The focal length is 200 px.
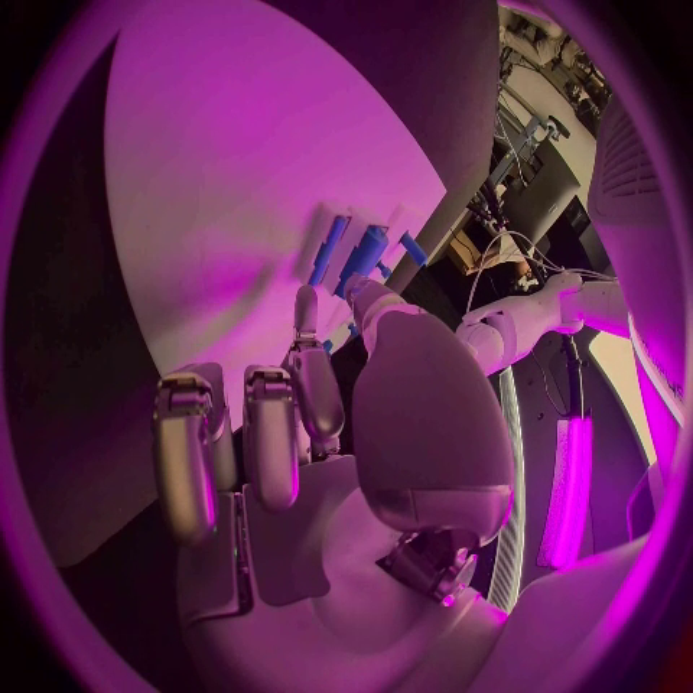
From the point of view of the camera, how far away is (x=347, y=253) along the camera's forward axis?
0.148 m

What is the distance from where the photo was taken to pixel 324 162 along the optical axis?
90 mm

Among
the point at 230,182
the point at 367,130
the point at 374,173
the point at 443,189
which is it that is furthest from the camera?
the point at 443,189

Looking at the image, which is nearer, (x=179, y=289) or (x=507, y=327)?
(x=179, y=289)

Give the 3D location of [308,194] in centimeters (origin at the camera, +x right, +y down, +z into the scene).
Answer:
(-1.9, -7.1, 10.0)

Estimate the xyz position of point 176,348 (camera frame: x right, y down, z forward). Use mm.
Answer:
(-102, 2, 96)

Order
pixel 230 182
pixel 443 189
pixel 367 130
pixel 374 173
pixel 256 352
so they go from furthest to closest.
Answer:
pixel 443 189 → pixel 256 352 → pixel 374 173 → pixel 367 130 → pixel 230 182

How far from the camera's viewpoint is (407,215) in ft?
0.702

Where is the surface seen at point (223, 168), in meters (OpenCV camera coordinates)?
(-0.047, -0.057, 0.057)

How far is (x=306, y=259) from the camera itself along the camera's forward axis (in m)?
0.143

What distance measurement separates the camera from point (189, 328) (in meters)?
0.096

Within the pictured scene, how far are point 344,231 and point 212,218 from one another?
0.089 metres

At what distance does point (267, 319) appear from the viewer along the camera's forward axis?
160 millimetres

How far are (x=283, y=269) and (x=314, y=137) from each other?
0.241 feet

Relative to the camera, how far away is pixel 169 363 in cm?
9.7

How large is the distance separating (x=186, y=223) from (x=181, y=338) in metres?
0.061

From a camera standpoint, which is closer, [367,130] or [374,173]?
[367,130]

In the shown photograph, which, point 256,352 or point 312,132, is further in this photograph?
point 256,352

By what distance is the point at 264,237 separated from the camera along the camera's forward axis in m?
0.100

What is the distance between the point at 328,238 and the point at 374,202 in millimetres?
64

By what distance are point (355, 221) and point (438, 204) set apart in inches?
9.76

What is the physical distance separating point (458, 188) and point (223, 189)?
433 millimetres

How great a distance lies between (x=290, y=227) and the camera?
0.109 meters
